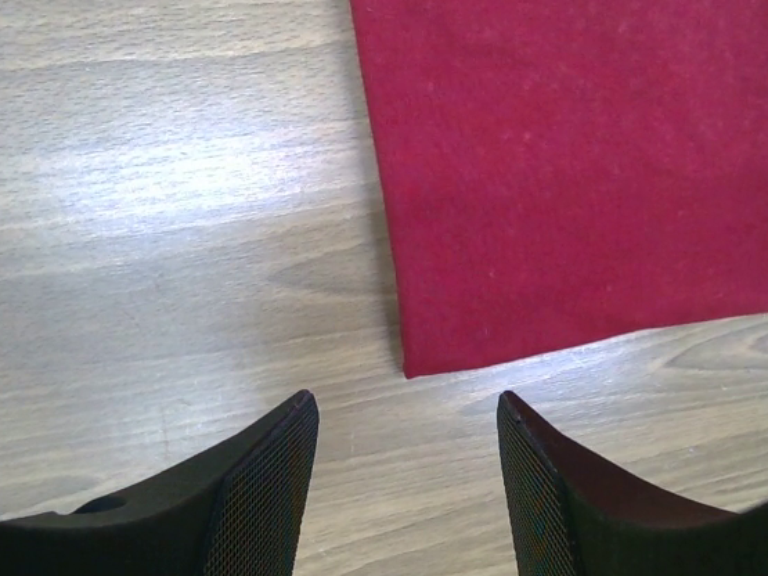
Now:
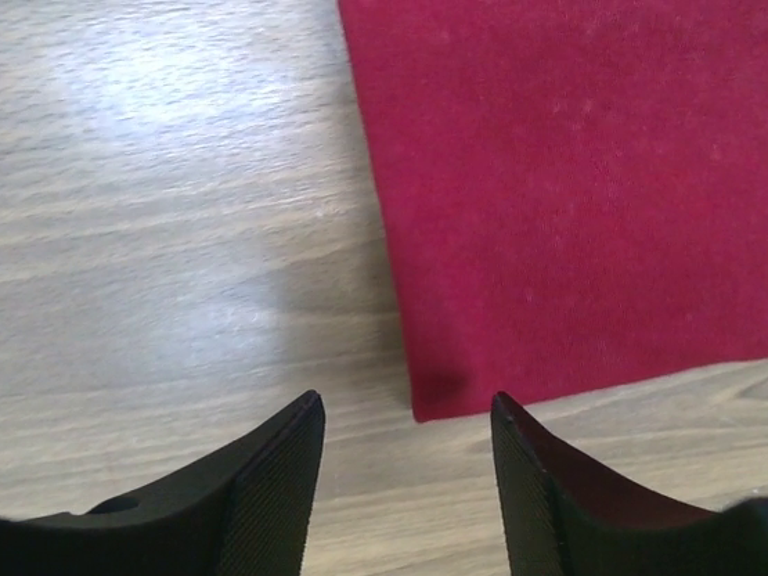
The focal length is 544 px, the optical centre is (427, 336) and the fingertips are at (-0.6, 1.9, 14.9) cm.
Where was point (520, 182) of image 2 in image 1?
[483, 186]
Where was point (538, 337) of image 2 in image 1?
[500, 306]
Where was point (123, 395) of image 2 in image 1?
[183, 362]
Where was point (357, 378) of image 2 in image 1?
[369, 349]
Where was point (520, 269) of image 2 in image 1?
[485, 251]
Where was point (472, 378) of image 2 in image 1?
[453, 345]
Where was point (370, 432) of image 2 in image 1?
[380, 397]
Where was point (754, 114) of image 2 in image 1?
[639, 144]
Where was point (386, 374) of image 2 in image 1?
[392, 345]
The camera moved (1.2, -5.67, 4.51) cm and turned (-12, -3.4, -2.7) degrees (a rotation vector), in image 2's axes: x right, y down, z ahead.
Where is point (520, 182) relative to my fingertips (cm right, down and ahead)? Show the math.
Same point in image 1: (483, 186)
Lens distortion: small
Without the rotation = (483, 186) rotated by (12, 3.4, 2.7) degrees = (533, 56)
Shift in y = 56 - 182 = -126 px
Pixels from centre = 56 - 336 = -280 px
Depth = (focal length * move down - pixels from centre * move ahead) / shift = (544 * (-5.67) - (-280) * 4.51) / (-126) = (-3084.48 - (-1262.8)) / (-126) = -1821.68 / (-126) = 14.5 cm
Right of the camera = (x - centre x) * depth / focal length = (520 - 427) * 14.5 / 544 = 2.5 cm
Down from the camera = (y - centre y) * depth / focal length = (182 - 336) * 14.5 / 544 = -4.1 cm
Offset = (right, down, depth) - fingertips = (2.5, -4.1, 14.5) - (-0.6, 1.9, 14.9) = (3.1, -6.0, -0.4) cm
Is that point where the fingertips would close? no
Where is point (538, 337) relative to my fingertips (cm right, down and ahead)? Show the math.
Same point in image 1: (500, 306)
Lens distortion: small
Without the rotation = (500, 306) rotated by (12, 3.4, 2.7) degrees = (541, 192)
Shift in y = 192 - 337 = -145 px
Pixels from centre = 192 - 336 = -144 px
Depth = (focal length * move down - pixels from centre * move ahead) / shift = (544 * (-5.67) - (-144) * 4.51) / (-145) = (-3084.48 - (-649.44)) / (-145) = -2435.04 / (-145) = 16.8 cm
Right of the camera = (x - centre x) * depth / focal length = (538 - 427) * 16.8 / 544 = 3.4 cm
Down from the camera = (y - centre y) * depth / focal length = (337 - 336) * 16.8 / 544 = 0.0 cm
Offset = (right, down, depth) - fingertips = (3.4, 0.0, 16.8) - (-0.6, 1.9, 14.9) = (4.0, -1.9, 1.9) cm
Is that point where the fingertips would close? no
